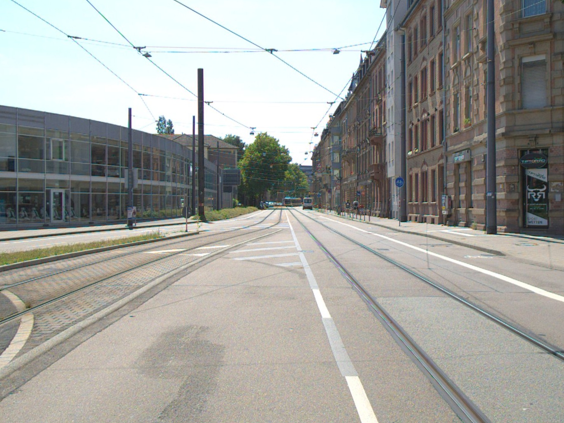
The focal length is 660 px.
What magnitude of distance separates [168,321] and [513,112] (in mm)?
22316

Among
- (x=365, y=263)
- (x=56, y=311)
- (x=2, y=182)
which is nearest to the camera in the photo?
(x=56, y=311)

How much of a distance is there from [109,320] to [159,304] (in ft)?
5.46

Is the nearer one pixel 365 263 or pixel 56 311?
pixel 56 311

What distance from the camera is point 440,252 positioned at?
2067cm

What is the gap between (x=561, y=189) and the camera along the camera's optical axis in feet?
85.2

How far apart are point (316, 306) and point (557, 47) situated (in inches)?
814

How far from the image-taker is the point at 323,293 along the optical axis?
36.9ft

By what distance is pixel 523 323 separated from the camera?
8.44 m

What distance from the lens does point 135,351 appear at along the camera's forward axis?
692 centimetres

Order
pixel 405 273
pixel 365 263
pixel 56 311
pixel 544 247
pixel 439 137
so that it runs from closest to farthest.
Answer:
pixel 56 311, pixel 405 273, pixel 365 263, pixel 544 247, pixel 439 137

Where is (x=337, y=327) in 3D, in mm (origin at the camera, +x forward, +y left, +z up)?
(8138, -678, -1357)

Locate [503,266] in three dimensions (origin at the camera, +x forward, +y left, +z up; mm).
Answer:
(15658, -5285, -1257)

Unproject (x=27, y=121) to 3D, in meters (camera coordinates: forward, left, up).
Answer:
(42.90, 16.19, 5.47)

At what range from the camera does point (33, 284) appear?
12688mm

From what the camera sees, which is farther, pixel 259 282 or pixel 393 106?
pixel 393 106

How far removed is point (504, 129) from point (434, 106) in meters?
13.6

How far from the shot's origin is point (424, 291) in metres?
11.4

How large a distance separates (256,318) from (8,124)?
122 ft

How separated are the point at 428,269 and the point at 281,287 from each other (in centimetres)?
466

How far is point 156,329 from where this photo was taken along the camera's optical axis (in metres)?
7.97

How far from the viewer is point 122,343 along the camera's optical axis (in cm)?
726

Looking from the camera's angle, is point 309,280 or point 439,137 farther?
point 439,137
